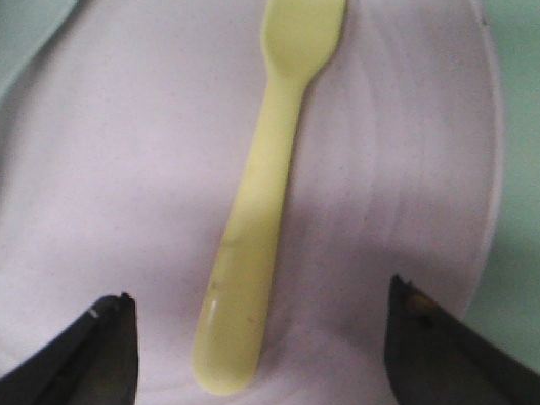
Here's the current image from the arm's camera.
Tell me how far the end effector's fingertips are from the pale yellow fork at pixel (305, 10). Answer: 10.5 cm
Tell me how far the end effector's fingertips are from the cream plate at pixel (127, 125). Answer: 9.2 cm
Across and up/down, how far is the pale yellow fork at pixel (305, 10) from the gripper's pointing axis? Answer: right: 1.5 cm and up: 6.8 cm
